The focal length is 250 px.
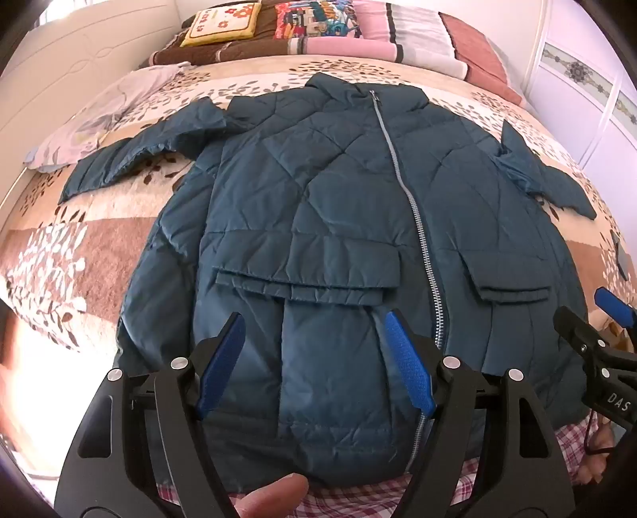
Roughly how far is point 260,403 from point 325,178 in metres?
0.210

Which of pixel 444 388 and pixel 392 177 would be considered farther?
pixel 392 177

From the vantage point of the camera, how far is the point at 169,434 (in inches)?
1.60

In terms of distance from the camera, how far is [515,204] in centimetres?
24.3

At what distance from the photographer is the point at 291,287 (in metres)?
0.170

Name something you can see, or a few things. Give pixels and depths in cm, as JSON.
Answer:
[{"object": "dark teal quilted jacket", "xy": [318, 207], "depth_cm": 21.6}]

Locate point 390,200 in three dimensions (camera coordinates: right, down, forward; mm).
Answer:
(73, -52, 221)

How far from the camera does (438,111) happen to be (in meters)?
0.370

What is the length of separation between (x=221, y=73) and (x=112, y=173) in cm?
56.2

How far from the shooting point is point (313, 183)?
232mm

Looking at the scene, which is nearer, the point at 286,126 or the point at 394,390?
the point at 394,390

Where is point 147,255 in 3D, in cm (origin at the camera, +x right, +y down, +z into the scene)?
(-15.1, 0.0, 18.2)

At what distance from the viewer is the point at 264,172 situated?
0.238 m

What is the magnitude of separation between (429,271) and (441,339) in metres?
0.059

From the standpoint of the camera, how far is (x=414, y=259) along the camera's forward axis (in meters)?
0.191

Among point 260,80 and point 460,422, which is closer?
point 460,422

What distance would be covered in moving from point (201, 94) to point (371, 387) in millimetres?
676

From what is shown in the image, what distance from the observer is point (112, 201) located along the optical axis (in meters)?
0.261
